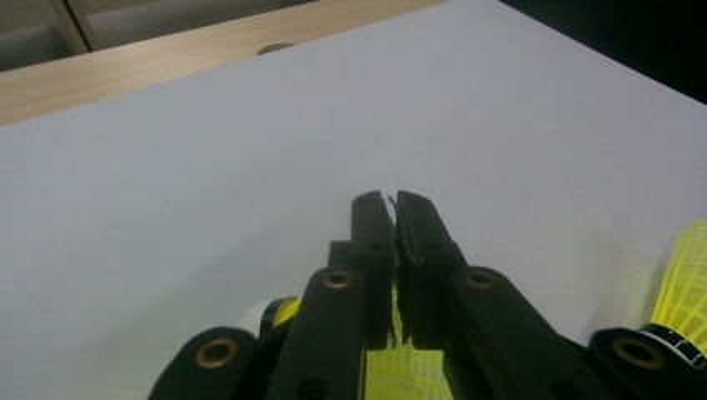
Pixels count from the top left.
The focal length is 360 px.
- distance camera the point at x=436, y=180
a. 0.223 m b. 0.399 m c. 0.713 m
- a
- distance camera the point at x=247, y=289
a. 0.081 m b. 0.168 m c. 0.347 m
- b
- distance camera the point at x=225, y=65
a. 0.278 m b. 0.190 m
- a
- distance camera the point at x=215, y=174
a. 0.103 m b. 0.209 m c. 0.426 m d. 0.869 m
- b
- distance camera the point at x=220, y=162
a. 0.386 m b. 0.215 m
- b
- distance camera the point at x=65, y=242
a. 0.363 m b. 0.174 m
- b
